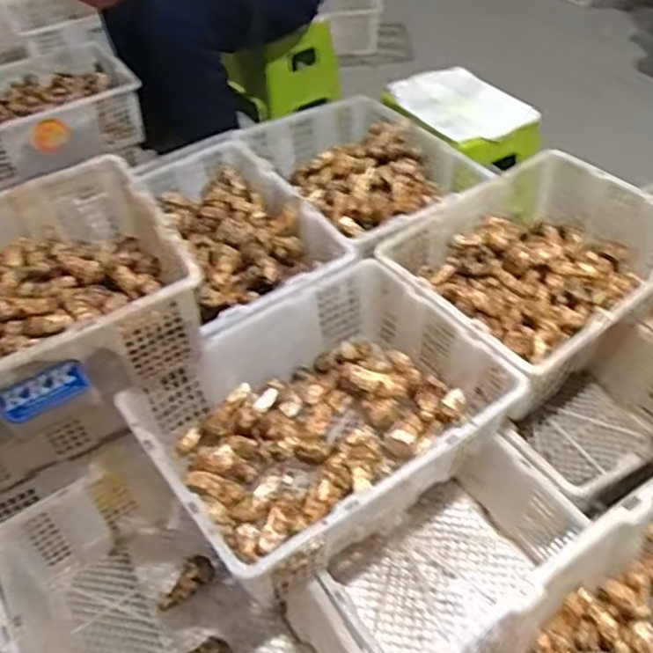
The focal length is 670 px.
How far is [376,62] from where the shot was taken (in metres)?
2.592

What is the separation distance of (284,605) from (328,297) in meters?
0.499

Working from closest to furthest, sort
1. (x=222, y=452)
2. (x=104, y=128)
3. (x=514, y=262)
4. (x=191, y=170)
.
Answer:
(x=222, y=452), (x=514, y=262), (x=191, y=170), (x=104, y=128)

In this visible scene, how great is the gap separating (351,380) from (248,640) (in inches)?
17.99

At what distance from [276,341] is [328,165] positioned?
487mm

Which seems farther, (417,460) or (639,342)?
(639,342)

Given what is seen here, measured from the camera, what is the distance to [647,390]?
4.095 ft

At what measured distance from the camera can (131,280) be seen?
99.0 cm

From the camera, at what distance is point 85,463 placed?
110.8cm

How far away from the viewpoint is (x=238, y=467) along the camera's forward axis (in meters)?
0.993

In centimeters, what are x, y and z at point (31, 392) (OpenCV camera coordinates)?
(-37.6, 8.3, 84.9)

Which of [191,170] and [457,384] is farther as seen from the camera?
[191,170]

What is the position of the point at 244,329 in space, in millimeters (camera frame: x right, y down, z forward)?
(-131, 5, 1063)

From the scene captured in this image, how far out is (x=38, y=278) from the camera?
0.982 meters

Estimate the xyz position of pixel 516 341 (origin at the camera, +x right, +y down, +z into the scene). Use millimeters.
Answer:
(313, 25, 1103)

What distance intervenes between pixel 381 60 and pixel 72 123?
1.306 metres

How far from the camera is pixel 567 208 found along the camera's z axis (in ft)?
4.503

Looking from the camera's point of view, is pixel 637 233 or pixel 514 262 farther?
pixel 637 233

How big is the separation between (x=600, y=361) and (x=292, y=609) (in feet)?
2.316

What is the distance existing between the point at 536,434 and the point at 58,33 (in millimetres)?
1944

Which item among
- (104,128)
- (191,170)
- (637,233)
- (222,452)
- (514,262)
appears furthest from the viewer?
(104,128)

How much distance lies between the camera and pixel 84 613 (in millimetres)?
1067

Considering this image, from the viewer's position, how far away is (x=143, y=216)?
1.026m
